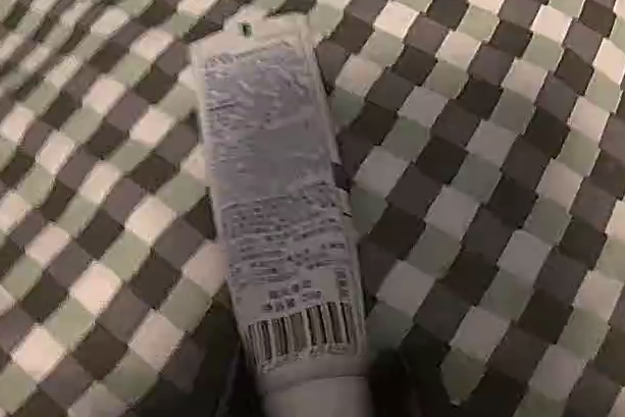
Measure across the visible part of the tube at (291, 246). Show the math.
True size ≈ 2.7 cm
Opposite edges: (224, 259), (356, 235)
Apparent size = sqrt((356 - 224)^2 + (259 - 235)^2) = 134 px
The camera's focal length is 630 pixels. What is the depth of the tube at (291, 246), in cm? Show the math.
Distance from the camera = focal length * true size / apparent size = 630 * 2.7 / 134 = 12.7 cm
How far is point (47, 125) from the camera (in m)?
0.162
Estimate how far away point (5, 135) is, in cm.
16.2
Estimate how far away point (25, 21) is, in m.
0.186
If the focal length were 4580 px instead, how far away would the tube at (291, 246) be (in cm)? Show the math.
Distance from the camera = focal length * true size / apparent size = 4580 * 2.7 / 134 = 92.3 cm
